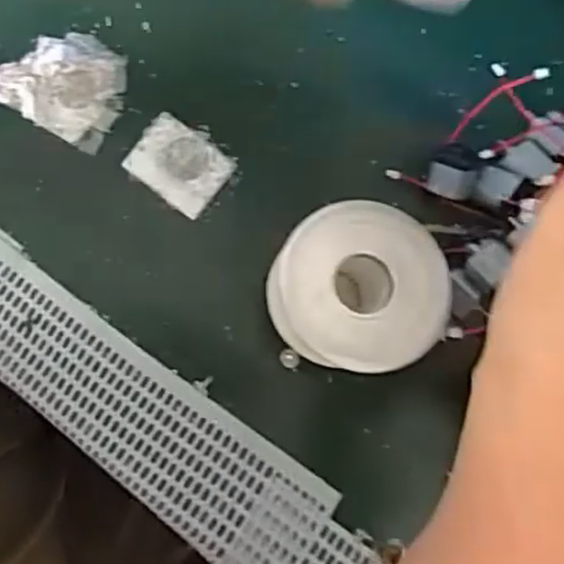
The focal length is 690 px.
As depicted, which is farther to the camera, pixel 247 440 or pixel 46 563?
pixel 46 563

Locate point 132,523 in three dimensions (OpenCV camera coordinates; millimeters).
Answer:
(-95, 145, 447)

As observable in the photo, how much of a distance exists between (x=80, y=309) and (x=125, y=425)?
57 millimetres

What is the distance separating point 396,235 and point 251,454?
0.398 ft

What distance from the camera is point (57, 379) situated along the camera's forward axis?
0.320 metres

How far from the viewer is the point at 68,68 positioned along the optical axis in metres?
0.331

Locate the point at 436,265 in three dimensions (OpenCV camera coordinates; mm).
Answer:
(57, -9, 276)

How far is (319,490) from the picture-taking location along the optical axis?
32.8 cm

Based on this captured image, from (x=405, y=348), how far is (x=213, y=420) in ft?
0.331

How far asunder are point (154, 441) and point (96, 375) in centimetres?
3.9

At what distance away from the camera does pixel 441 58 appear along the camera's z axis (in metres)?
0.407

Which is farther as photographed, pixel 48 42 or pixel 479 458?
pixel 48 42

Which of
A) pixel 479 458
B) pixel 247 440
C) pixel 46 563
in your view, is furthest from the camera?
pixel 46 563

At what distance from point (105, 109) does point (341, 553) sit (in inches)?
9.01

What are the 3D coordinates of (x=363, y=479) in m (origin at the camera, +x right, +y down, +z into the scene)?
(0.032, 0.082, 0.328)

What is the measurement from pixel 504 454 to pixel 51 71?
0.266 meters

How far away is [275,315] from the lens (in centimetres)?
33.2

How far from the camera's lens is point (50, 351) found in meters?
0.321

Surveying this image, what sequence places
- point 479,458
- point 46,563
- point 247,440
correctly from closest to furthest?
point 479,458 → point 247,440 → point 46,563

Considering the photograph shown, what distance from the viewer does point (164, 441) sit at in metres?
0.323

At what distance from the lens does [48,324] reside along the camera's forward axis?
323 millimetres

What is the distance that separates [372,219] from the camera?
277 millimetres
